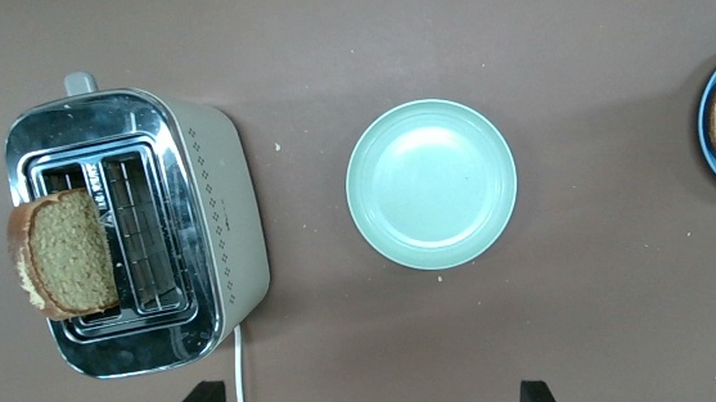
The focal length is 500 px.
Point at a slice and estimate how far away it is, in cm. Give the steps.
Pixel: (58, 245)
Edge pixels: (45, 196), (75, 315)
Span in the image = sqrt((75 - 45)^2 + (315 - 196)^2) = 123 px
Real span: about 9.9 cm
Distance from the camera = focal length * real span / span in the image = 500 * 9.9 / 123 = 40.2 cm
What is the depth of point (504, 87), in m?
0.595
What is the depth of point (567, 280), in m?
0.618
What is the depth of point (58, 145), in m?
0.413
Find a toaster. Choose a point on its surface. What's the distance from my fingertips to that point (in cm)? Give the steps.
Where the fingertips would meet: pixel (375, 391), depth: about 16.4 cm
Toaster: pixel (161, 166), depth: about 41.8 cm
Forward = object depth - fingertip depth = 41.8 - 16.4 = 25.4 cm
Right of the fingertips: about -19.7 cm
Down from the fingertips: about -9.3 cm
Straight-line distance = sqrt(forward^2 + right^2 + down^2) = sqrt(25.4^2 + (-19.7)^2 + (-9.3)^2) = 33.5 cm
